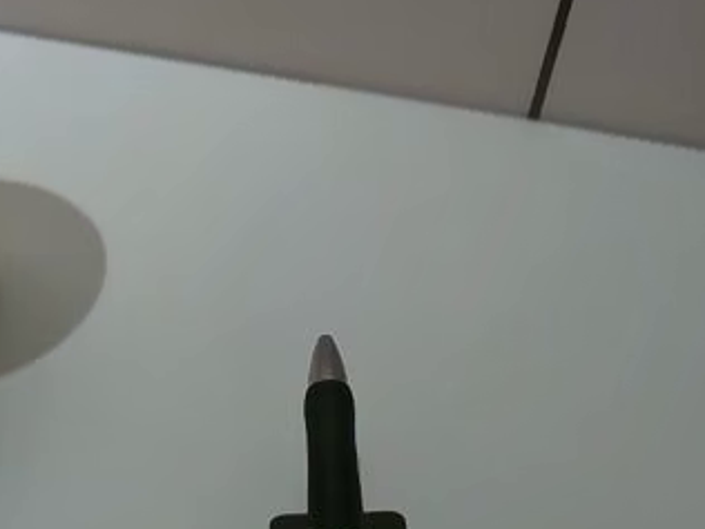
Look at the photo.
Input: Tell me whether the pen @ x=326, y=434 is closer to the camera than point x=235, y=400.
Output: Yep.
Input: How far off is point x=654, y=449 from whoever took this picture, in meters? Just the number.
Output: 0.240
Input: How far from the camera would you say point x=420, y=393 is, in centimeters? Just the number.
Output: 24.7
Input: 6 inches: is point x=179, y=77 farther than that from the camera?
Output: Yep.
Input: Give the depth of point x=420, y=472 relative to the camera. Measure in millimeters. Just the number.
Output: 229
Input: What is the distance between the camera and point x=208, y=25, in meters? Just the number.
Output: 0.355
